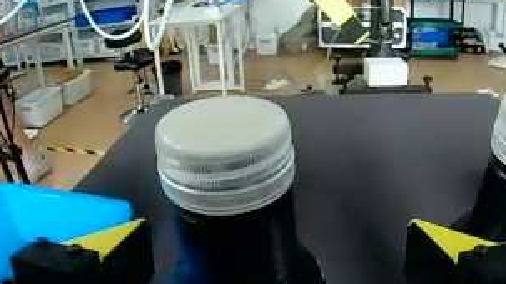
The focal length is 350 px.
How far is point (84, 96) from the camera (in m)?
2.858
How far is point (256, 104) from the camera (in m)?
0.108
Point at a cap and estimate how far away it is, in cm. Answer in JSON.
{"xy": [226, 156], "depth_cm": 8.4}
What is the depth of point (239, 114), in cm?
10.2
